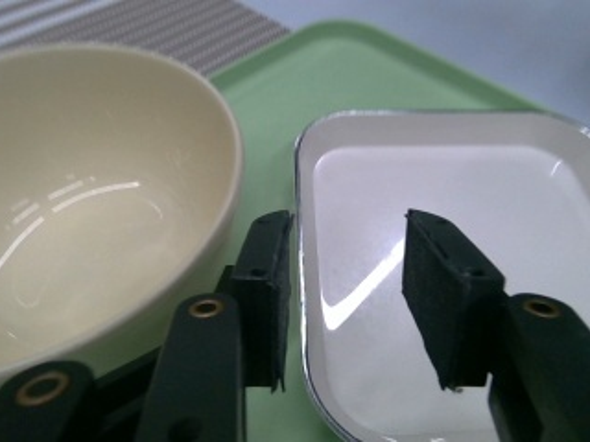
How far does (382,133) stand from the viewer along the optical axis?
21.2cm

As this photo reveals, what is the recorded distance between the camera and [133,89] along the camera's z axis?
15.6 centimetres

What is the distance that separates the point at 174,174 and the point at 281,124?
2.86 inches

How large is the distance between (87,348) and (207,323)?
38 mm

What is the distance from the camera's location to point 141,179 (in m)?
0.190

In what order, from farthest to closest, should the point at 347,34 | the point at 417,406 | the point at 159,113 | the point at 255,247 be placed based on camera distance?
the point at 347,34 → the point at 159,113 → the point at 417,406 → the point at 255,247

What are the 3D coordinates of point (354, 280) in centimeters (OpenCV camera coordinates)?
(2.5, 2.5, 16.8)

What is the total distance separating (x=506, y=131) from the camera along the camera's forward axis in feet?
0.700

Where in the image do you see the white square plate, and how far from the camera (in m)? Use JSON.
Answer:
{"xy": [506, 174], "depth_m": 0.204}

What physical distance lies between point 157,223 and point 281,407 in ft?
0.317

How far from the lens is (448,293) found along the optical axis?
0.073 metres

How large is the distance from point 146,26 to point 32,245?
0.184m

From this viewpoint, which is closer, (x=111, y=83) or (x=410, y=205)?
(x=111, y=83)

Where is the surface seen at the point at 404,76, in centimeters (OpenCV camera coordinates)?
(7.0, -9.2, 25.2)

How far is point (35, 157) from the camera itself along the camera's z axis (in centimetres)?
16.6

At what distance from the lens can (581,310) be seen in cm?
16.0

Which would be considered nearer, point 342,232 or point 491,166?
point 342,232

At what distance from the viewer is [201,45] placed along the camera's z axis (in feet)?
0.896
